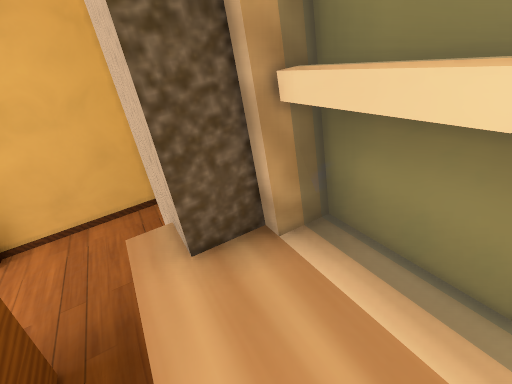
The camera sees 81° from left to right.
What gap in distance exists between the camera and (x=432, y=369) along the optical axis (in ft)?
0.387

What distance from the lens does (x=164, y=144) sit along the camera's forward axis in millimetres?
177

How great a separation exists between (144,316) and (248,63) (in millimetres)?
152

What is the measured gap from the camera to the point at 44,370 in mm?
1158

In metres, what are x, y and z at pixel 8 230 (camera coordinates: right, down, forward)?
(-1.779, 0.277, 2.161)

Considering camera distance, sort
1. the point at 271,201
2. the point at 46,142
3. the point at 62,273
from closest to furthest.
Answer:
the point at 271,201 < the point at 62,273 < the point at 46,142

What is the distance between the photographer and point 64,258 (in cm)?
205.1

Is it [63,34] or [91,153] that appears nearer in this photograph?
[63,34]

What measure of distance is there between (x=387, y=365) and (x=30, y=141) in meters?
2.534

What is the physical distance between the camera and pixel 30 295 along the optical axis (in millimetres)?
1752

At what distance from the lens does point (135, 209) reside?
250.8 cm

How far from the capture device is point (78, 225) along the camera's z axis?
2.355 metres

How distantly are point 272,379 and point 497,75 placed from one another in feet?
0.425

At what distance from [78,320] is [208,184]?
1.692 m

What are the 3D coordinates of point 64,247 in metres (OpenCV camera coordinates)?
(-1.391, 0.403, 2.185)

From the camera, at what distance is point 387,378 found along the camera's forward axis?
118mm

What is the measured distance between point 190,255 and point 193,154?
2.88 inches

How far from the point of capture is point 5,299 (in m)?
1.759

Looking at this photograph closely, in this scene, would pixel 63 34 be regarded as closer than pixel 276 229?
No

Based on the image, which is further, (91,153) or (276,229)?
(91,153)

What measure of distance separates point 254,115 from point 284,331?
120 millimetres

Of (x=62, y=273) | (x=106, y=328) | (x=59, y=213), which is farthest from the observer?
(x=59, y=213)

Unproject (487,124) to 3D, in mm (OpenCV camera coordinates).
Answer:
(62, -18, 80)
